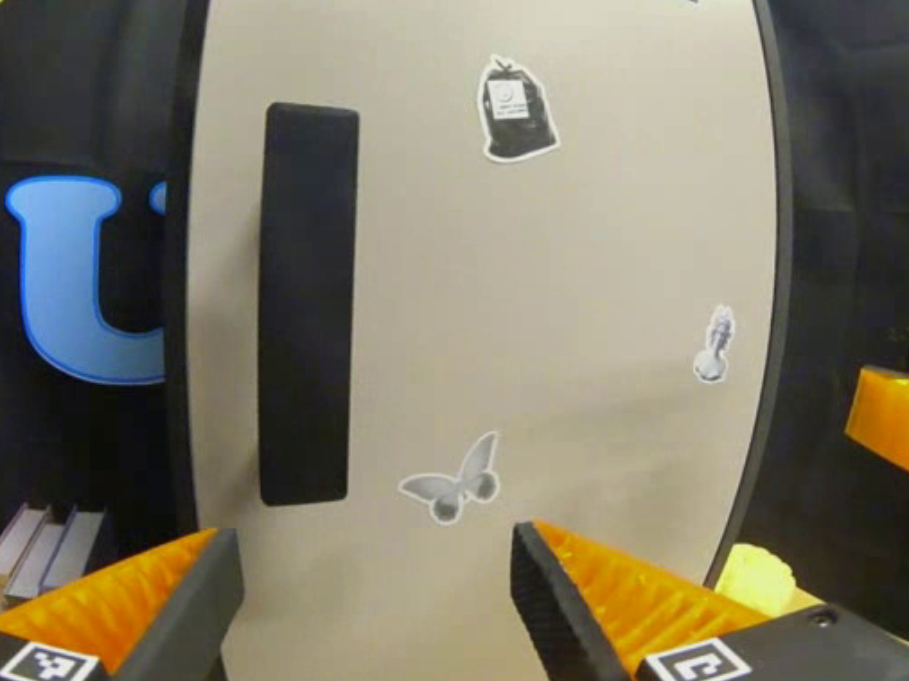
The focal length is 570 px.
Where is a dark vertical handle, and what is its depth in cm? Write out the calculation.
Position in the image: (309, 132)
Edge pixels: (259, 303), (351, 307)
Size in the image = √((351 - 259)² + (307 - 303)²) = 92 px
Real size ≈ 4.1 cm
Depth = focal length · real size / size in the image = 570 · 4.1 / 92 = 25.4 cm
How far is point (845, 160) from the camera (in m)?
0.937
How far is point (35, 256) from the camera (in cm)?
64.4
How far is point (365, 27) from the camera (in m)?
0.256
